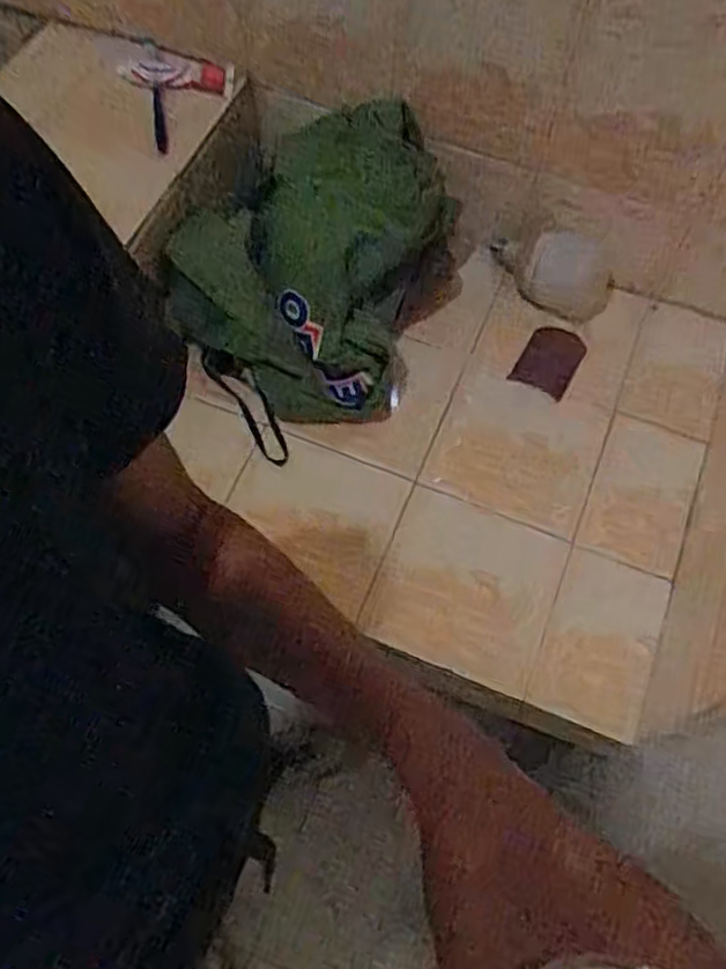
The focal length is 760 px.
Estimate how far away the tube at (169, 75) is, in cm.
98.5
